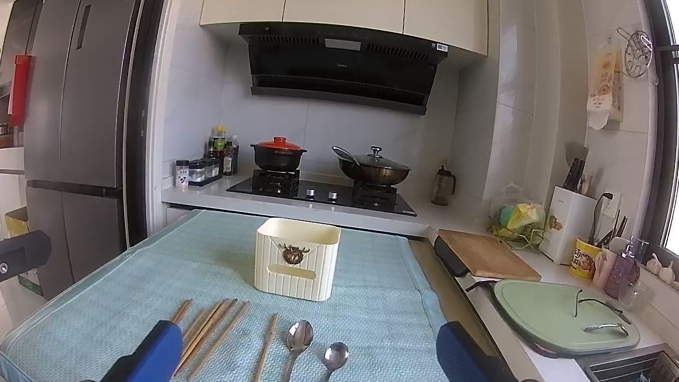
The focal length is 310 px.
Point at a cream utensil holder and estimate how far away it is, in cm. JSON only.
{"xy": [294, 254], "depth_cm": 59.2}
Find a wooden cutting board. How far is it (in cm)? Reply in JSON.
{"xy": [487, 258], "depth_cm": 71.9}
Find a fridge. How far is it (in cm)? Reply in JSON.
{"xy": [85, 29], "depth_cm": 89.7}
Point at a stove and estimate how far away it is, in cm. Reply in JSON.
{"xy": [263, 183], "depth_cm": 130.7}
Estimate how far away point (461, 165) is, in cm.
132.5
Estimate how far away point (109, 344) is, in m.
0.397
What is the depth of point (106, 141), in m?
1.038
